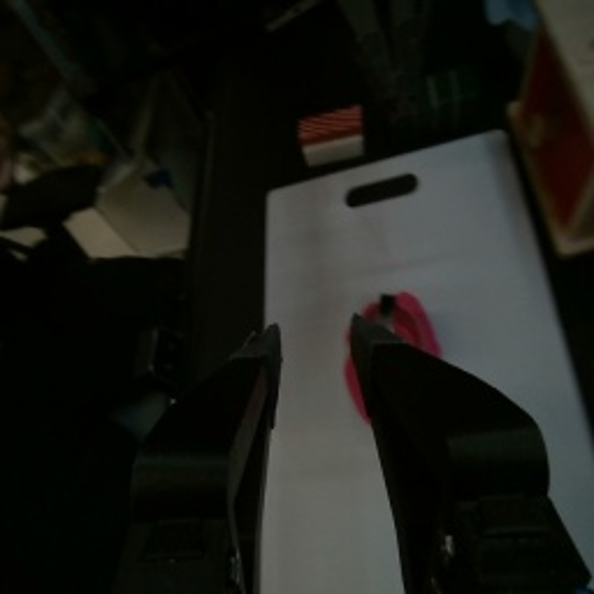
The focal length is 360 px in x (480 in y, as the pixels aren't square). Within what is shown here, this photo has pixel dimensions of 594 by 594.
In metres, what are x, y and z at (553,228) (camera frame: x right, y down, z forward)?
(0.229, -0.046, 0.321)

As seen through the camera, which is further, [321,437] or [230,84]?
[230,84]

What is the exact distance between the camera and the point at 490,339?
12.34 inches

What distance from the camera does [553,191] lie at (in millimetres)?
325

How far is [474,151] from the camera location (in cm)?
38.1

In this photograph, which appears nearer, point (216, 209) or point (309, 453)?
point (309, 453)

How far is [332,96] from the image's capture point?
472mm

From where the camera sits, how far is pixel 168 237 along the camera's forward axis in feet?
3.963

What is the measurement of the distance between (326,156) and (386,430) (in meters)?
0.352

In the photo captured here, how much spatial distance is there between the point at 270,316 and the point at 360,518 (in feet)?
0.562

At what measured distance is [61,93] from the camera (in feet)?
2.619

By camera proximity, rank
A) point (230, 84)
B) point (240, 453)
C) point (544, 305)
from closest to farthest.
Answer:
point (240, 453)
point (544, 305)
point (230, 84)

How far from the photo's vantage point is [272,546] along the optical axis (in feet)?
1.016

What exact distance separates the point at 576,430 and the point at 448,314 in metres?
0.113

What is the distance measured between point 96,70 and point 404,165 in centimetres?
53.8

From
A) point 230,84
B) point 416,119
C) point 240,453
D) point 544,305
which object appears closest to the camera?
point 240,453

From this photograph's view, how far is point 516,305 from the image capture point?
31.7cm

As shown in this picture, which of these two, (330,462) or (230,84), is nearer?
(330,462)

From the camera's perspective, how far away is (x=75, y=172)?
67.0cm

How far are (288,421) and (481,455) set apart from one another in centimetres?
28.3

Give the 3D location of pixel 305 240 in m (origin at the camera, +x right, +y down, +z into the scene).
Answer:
(0.009, -0.048, 0.408)

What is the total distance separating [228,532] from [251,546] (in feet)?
0.113

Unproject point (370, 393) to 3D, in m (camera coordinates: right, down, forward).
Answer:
(0.025, 0.025, 0.126)
